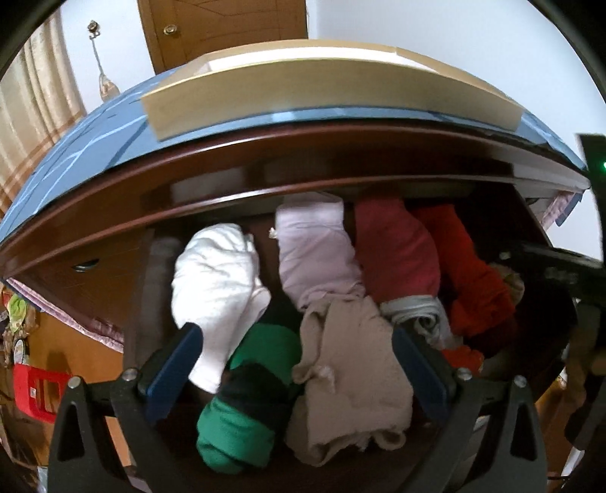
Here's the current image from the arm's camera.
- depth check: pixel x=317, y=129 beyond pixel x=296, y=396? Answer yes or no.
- no
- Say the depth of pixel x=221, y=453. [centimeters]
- ~9.8 centimetres
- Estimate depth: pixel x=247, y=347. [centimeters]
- ~15.7 centimetres
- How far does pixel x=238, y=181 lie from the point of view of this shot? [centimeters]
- ~13.3 centimetres
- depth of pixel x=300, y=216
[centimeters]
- ~23.3 centimetres
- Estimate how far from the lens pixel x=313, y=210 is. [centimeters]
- ~23.8 centimetres
